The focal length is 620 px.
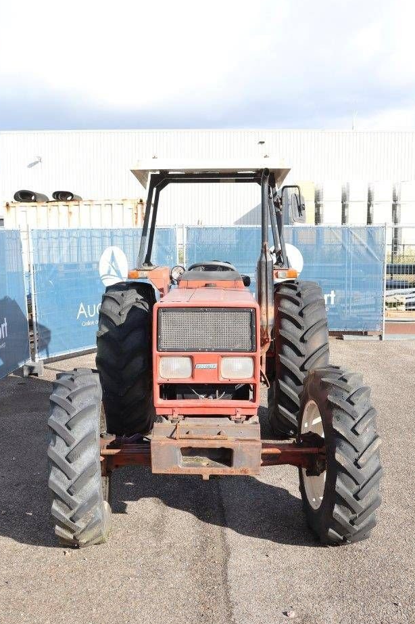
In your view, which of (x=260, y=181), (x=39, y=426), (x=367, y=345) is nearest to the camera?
(x=260, y=181)

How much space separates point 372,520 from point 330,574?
43 cm

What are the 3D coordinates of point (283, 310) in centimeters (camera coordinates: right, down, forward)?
(69, -1, 566)

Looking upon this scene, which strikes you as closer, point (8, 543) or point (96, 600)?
point (96, 600)

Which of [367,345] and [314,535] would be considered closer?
[314,535]

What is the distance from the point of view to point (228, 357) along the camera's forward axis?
4319 millimetres

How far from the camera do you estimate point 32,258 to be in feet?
31.9

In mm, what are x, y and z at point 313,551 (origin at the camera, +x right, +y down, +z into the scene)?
(714, 1608, 4164)

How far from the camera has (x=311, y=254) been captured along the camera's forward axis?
1264cm

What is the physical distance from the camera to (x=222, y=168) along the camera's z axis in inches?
212

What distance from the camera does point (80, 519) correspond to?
12.7 ft

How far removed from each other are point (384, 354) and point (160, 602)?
8485mm

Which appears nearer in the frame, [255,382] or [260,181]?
[255,382]

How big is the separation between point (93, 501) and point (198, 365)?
3.69 ft

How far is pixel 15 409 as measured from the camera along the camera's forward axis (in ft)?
25.0

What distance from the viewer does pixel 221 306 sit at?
4.28 meters

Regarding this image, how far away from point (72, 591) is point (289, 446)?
173cm

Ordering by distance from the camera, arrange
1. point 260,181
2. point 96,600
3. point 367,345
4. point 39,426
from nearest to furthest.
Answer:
point 96,600 < point 260,181 < point 39,426 < point 367,345

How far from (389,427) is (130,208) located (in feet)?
31.0

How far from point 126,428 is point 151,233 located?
2.07m

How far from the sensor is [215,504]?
16.0 ft

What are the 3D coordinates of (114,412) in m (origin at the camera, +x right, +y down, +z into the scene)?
(-0.77, 0.83, 5.15)

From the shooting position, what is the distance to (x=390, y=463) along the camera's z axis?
5.86m
